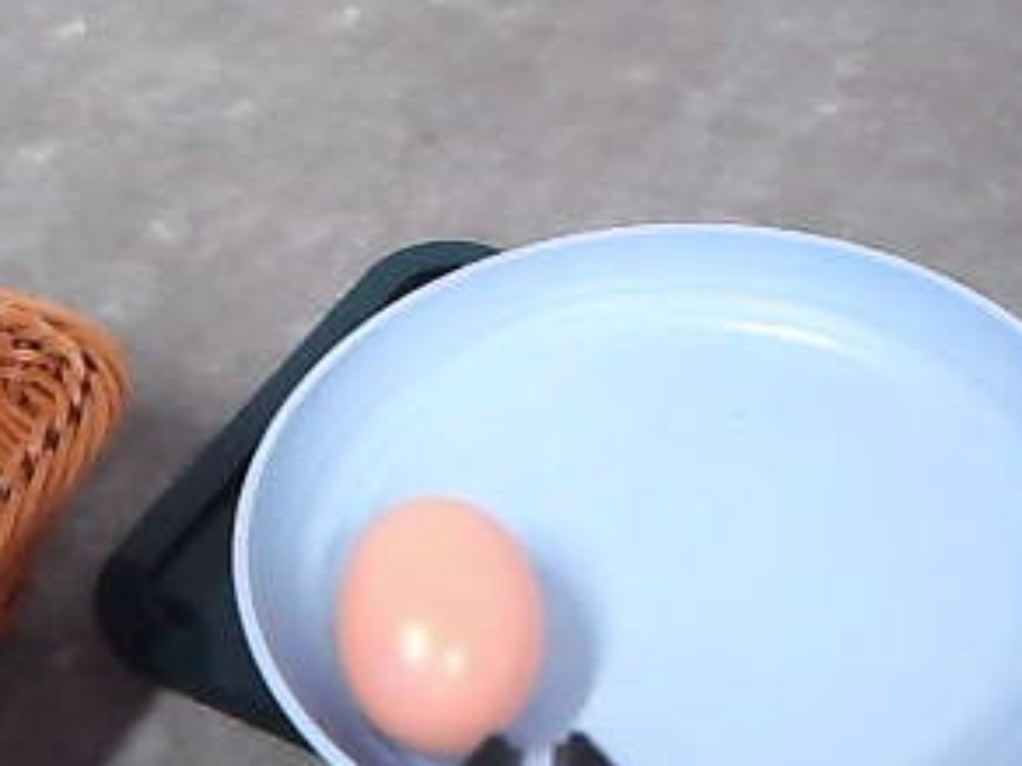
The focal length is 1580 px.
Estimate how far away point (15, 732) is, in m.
0.353
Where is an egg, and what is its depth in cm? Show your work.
Position in the image: (442, 617)
Endpoints: (441, 498), (441, 753)
Apparent size = 753 − 498 = 255 px
Real size ≈ 5.2 cm
Distance = focal length × real size / apparent size = 1580 × 5.2 / 255 = 32.2 cm
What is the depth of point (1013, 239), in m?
0.457
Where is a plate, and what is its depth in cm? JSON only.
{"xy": [838, 529], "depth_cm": 36.8}
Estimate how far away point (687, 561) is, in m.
0.365
